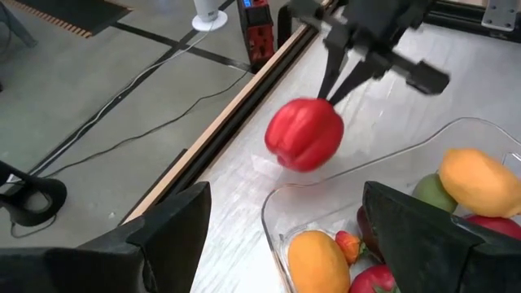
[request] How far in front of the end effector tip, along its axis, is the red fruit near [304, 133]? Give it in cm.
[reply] 17.7 cm
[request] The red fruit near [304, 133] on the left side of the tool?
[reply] no
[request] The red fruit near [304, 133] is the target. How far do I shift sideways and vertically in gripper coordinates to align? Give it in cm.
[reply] right by 3.4 cm / down by 2.5 cm
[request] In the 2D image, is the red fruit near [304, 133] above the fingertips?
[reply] yes
